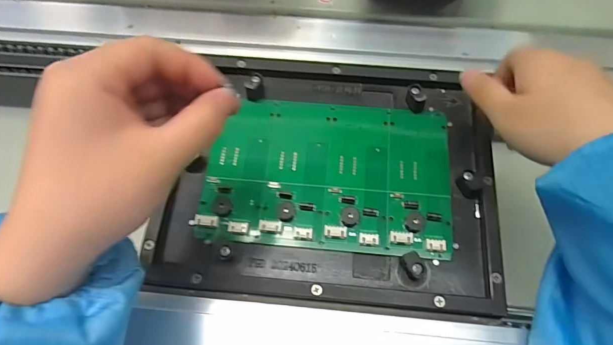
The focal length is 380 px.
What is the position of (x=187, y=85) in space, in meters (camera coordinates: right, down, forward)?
(-0.056, -0.041, 0.185)

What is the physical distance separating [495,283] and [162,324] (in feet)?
0.790

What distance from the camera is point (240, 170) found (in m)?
0.293

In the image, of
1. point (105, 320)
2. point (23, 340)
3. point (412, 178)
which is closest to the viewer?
point (23, 340)

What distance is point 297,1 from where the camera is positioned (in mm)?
355

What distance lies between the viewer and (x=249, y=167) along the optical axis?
295 mm

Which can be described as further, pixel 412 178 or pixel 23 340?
pixel 412 178

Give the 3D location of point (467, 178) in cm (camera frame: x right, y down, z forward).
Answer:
(11.5, 0.4, 27.3)

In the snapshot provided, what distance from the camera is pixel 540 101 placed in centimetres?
21.3

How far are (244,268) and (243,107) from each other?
129 mm

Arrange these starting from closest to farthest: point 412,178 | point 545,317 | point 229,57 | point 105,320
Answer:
point 105,320, point 545,317, point 412,178, point 229,57

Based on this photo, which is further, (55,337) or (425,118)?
(425,118)

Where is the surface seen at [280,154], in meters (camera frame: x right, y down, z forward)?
(-0.020, -0.013, 0.298)

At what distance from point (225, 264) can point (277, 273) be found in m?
0.036

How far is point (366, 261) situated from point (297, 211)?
59 mm

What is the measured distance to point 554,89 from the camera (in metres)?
0.209

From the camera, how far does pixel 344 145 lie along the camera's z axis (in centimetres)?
29.9

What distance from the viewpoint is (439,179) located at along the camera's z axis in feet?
0.929

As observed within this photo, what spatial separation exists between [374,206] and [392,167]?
0.034 meters

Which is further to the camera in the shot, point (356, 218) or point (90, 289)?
point (356, 218)

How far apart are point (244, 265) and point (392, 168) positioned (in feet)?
0.422

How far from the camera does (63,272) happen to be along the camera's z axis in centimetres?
15.7

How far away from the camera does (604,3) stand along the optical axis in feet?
1.184
